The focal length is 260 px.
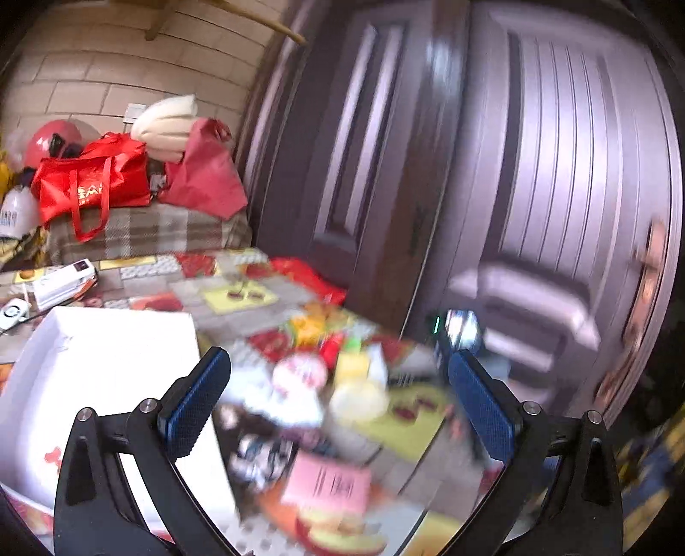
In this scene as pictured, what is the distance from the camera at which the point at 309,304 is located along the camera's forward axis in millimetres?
641

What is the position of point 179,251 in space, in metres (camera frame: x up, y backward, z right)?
(0.093, -0.731, -0.509)

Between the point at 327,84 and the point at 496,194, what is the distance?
80.3 cm

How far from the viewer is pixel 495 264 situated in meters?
0.616

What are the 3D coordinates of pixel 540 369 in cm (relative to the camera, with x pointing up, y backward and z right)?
(-25.4, -55.1, 57.7)

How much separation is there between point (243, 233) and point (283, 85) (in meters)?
0.614

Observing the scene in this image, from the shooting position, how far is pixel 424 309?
743mm

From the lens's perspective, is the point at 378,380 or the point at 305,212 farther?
the point at 305,212

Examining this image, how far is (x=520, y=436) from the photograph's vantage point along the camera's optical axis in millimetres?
52

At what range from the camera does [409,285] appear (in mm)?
652

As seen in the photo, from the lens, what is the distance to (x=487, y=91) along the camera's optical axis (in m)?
0.514

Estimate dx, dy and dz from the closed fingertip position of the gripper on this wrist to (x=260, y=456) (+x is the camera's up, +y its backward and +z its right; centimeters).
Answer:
(-14.7, -8.8, -7.9)

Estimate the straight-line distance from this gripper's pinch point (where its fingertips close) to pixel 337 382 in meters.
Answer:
0.238

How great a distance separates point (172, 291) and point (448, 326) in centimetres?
57.8

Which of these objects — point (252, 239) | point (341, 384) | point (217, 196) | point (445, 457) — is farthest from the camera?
point (252, 239)

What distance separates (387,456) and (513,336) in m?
0.556

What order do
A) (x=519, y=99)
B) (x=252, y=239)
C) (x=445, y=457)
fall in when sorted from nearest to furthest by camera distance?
(x=445, y=457)
(x=519, y=99)
(x=252, y=239)

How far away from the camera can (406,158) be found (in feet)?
2.020

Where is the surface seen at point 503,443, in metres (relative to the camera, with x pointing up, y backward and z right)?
(-0.049, -0.056, 0.050)

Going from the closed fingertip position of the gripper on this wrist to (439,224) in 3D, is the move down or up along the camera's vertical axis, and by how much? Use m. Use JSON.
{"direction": "up", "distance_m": 0.188}

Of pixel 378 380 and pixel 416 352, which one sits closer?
pixel 378 380

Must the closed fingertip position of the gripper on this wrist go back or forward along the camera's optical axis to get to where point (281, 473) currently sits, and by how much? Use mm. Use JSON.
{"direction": "forward", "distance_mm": 78}

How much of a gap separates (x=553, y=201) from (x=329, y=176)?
30.08 inches

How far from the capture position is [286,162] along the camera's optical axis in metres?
0.929

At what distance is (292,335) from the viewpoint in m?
0.464

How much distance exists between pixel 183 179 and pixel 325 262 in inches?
23.36

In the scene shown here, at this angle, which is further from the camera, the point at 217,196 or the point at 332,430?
the point at 217,196
